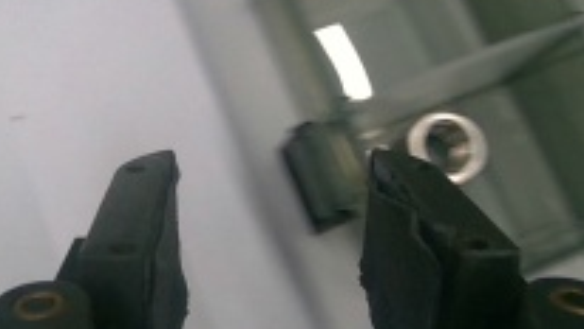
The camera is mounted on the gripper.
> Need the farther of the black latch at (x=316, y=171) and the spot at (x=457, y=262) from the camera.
The black latch at (x=316, y=171)
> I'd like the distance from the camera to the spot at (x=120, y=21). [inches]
7.1 in
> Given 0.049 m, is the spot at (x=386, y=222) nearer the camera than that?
Nope
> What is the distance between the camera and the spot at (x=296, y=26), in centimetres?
14.8 cm
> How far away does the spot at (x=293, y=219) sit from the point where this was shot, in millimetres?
177 mm
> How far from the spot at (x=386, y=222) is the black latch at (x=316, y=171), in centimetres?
5.9 cm
